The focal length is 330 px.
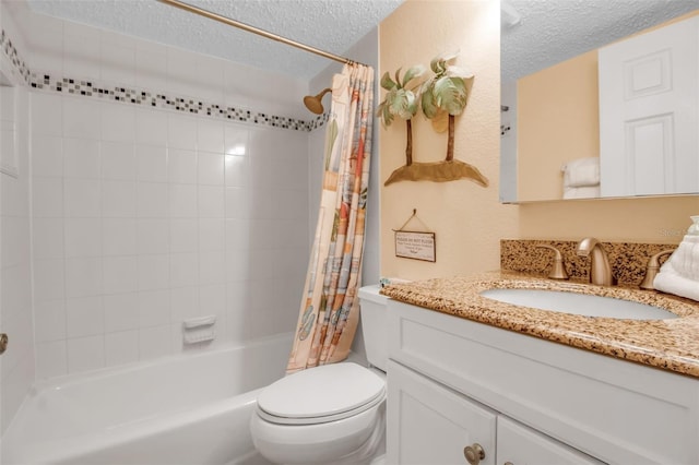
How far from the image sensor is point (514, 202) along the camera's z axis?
112cm

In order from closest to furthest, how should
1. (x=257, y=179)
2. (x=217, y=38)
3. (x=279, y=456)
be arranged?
(x=279, y=456)
(x=217, y=38)
(x=257, y=179)

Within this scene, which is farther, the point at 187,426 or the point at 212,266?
the point at 212,266

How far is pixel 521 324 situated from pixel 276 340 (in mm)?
1911

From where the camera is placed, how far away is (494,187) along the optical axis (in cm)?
120

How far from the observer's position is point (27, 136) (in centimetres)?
158

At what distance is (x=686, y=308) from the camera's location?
65cm

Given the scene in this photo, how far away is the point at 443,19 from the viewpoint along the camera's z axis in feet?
4.53

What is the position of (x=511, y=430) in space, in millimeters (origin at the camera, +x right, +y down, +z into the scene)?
(295, 361, 602)

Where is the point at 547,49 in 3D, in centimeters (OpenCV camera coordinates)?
(62, -58, 104)

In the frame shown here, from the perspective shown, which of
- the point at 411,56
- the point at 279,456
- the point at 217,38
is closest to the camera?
the point at 279,456

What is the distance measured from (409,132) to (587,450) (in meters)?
1.29

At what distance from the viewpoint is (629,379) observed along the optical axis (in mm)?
461

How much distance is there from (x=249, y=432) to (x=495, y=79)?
1633 millimetres

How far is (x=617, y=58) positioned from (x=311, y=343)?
156 centimetres

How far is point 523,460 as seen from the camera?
583mm

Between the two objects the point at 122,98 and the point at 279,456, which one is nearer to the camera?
the point at 279,456

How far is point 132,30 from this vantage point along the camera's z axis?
175 cm

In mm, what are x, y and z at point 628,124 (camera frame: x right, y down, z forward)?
(726, -280, 860)

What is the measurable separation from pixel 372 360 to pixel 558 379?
1059 mm

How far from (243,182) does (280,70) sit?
81 cm

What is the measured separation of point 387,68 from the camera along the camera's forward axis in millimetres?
1702

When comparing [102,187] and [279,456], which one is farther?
[102,187]
